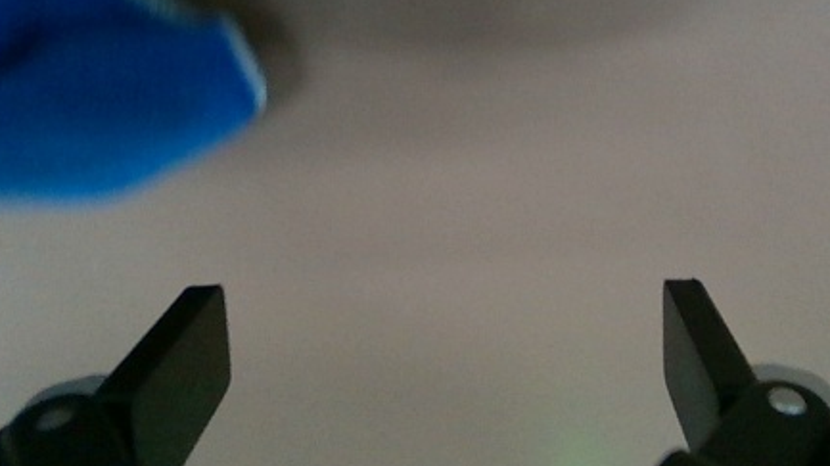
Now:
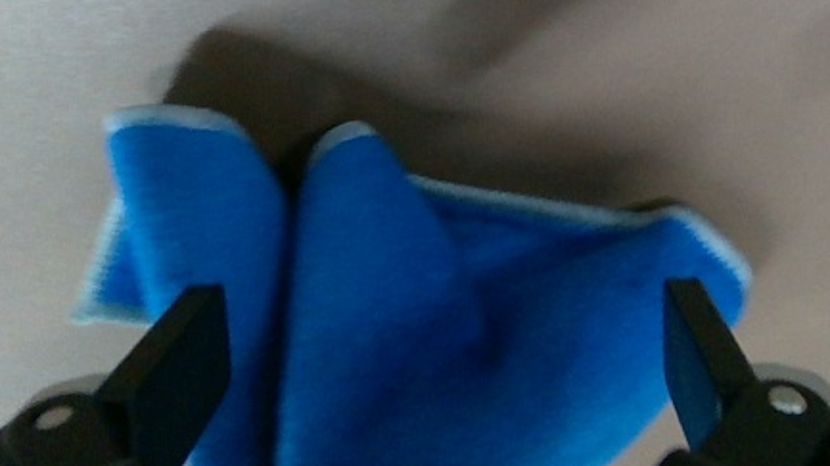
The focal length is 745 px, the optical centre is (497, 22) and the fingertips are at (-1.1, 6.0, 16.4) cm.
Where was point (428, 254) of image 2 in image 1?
out of view
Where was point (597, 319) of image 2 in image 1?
[105, 71]
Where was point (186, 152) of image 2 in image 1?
out of view
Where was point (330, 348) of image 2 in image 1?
out of view
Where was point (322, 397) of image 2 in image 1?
out of view
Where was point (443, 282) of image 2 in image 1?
out of view
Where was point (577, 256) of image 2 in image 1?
[119, 24]
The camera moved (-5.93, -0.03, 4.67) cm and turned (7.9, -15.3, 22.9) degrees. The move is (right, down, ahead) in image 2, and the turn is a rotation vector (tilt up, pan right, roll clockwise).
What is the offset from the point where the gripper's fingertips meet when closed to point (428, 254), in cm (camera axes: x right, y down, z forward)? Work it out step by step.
In image 1: out of view, so can't triangulate
Depth by eye ≈ 18.9 cm
Right of the camera = (x − centre x) × depth ÷ focal length = (428 − 497) × 18.9 ÷ 745 = -1.8 cm
Down from the camera = (y − centre y) × depth ÷ focal length = (254 − 22) × 18.9 ÷ 745 = 5.9 cm
From the fingertips = (right, down, depth) − fingertips = (-1.8, 5.9, 18.9) − (-1.1, 6.0, 16.4) = (-0.7, -0.1, 2.5) cm
Would closing now pinch that exact spot? no
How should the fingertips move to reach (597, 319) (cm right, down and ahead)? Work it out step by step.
In image 1: (105, 71)
Lens distortion: small
With the camera's turn undone = (105, 71) rotated by (-7.9, 15.3, -22.9) degrees = (385, 268)
Disparity in x = 385 − 597 = -212 px
Pixels from centre = 385 − 497 = -112 px
Depth = (focal length × move right − pixels from centre × move ahead) ÷ disparity = (745 × (-5.93) − (-112) × 4.67) ÷ (-212) = (-4417.85 − (-523.04)) ÷ (-212) = -3894.81 ÷ (-212) = 18.4 cm
Right of the camera = (x − centre x) × depth ÷ focal length = (597 − 497) × 18.4 ÷ 745 = 2.5 cm
Down from the camera = (y − centre y) × depth ÷ focal length = (319 − 22) × 18.4 ÷ 745 = 7.3 cm
From the fingertips = (right, down, depth) − fingertips = (2.5, 7.3, 18.4) − (-1.1, 6.0, 16.4) = (3.6, 1.3, 2.0) cm
Would closing now pinch that exact spot? no
